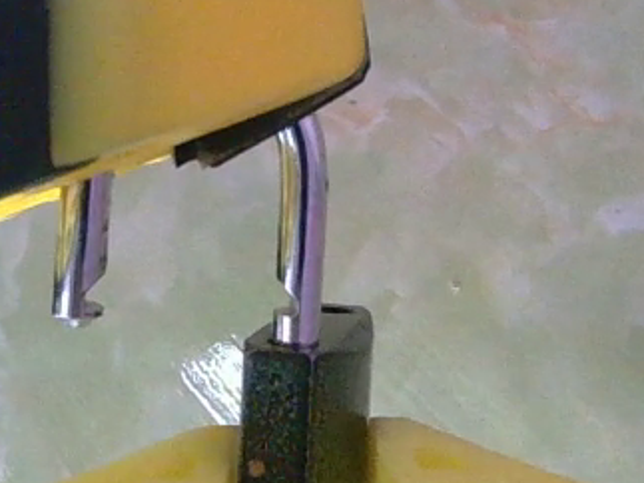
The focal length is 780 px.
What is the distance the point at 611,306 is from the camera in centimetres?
16.0

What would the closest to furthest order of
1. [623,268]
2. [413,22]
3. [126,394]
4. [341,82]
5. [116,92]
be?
[116,92]
[341,82]
[623,268]
[413,22]
[126,394]

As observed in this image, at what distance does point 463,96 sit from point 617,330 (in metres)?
0.059

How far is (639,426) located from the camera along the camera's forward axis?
0.157 meters

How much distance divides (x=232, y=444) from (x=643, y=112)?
116 mm

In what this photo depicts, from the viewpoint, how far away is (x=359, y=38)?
0.255ft

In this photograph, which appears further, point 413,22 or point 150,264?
point 150,264

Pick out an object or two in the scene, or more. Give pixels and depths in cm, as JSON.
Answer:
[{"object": "dark padlock", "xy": [296, 474], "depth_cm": 8.2}]

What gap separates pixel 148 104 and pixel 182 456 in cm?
4.5

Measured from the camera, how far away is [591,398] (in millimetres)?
161

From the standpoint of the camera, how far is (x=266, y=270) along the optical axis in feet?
0.632

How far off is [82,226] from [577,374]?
115 millimetres

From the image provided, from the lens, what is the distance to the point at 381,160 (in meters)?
0.182

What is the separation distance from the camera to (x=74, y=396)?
0.213 meters

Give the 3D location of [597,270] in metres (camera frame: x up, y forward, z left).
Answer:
(-0.006, 0.162, -0.056)

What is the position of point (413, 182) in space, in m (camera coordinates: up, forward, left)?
(0.014, 0.179, -0.021)

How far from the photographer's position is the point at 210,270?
0.199m

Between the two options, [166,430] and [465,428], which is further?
[166,430]
